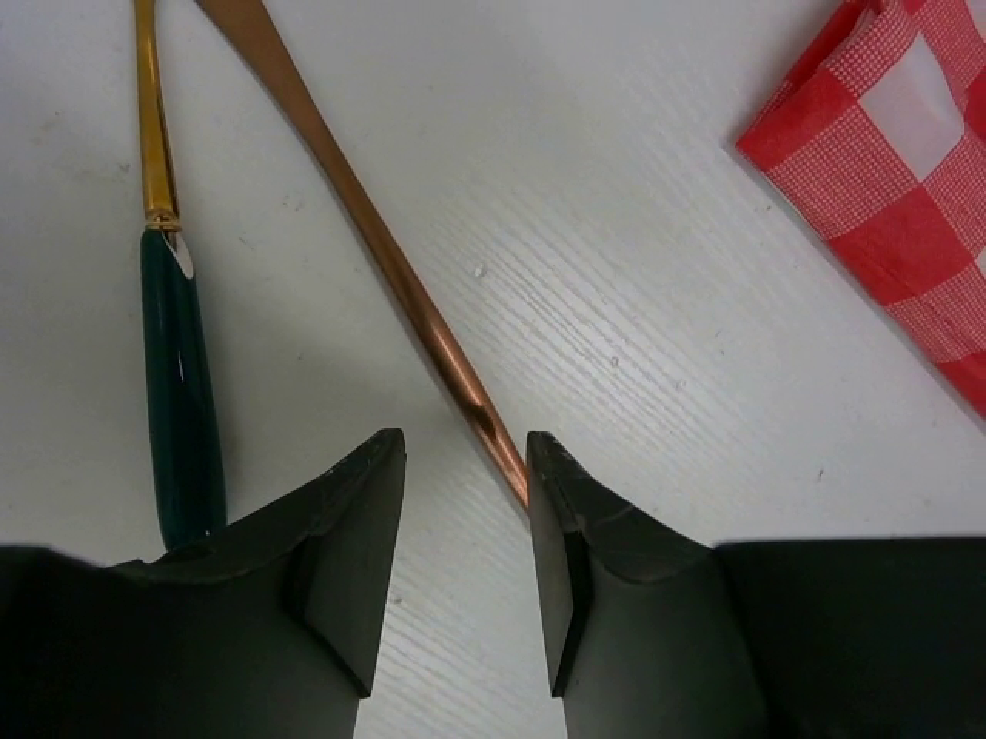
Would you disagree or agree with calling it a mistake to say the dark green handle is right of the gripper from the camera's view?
Agree.
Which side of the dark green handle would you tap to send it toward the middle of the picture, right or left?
Left.
